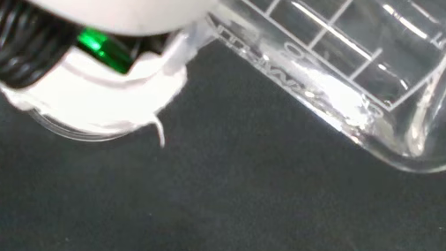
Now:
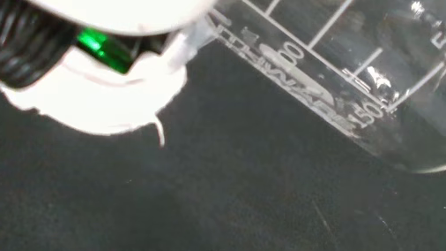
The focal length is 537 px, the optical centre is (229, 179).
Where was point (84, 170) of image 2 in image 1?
[103, 203]
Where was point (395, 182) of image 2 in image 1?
[438, 216]
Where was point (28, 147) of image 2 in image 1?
[47, 181]
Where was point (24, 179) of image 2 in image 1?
[42, 214]
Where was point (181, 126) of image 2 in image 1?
[203, 159]
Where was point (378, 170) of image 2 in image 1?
[419, 202]
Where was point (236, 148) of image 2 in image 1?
[262, 180]
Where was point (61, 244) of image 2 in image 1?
out of view
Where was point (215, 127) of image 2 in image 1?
[239, 160]
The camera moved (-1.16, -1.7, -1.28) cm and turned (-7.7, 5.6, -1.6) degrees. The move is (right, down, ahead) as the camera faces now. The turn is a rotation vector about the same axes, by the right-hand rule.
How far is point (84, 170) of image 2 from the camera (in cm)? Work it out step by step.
In image 1: (103, 203)
Lens distortion: small
Without the rotation = (103, 203) rotated by (7.7, -5.6, 1.6) degrees = (46, 126)
Parallax in y = 126 - 170 = -44 px
Pixels from centre = 126 - 179 = -53 px
Depth = (focal length * move down - pixels from centre * move ahead) / parallax = (537 * (-1.7) - (-53) * (-1.28)) / (-44) = (-912.9 - 67.84) / (-44) = -980.74 / (-44) = 22.3 cm
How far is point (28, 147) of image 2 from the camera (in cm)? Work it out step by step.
In image 1: (47, 181)
Lens distortion: small
Without the rotation = (47, 181) rotated by (7.7, -5.6, 1.6) degrees = (-15, 101)
Parallax in y = 101 - 147 = -46 px
Pixels from centre = 101 - 179 = -78 px
Depth = (focal length * move down - pixels from centre * move ahead) / parallax = (537 * (-1.7) - (-78) * (-1.28)) / (-46) = (-912.9 - 99.84) / (-46) = -1012.74 / (-46) = 22.0 cm
